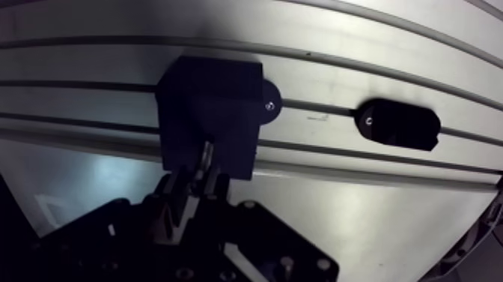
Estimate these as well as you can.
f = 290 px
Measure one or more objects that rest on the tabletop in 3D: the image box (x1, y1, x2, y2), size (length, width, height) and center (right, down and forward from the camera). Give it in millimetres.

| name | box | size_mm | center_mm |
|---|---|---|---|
| black plastic part | [355, 99, 441, 151] | [96, 38, 30] | [150, -17, 256] |

